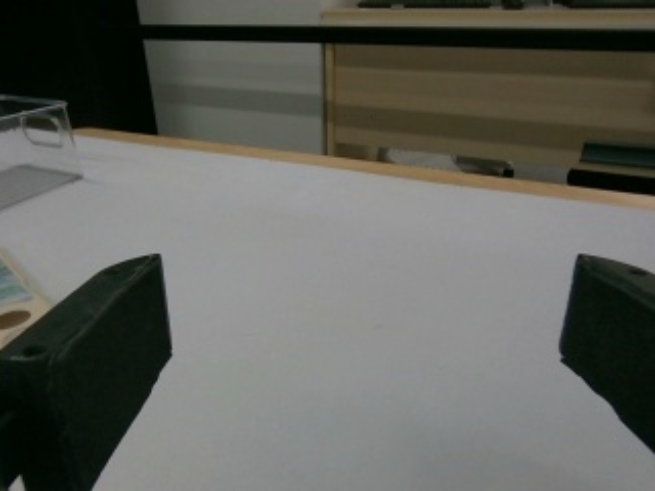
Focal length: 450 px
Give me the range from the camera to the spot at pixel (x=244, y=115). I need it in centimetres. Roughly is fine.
around 164 centimetres
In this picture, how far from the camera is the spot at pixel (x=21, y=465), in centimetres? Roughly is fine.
around 6 centimetres
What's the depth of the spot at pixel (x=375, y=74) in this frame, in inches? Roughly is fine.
around 56 inches
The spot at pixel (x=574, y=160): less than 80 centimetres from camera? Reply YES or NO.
NO
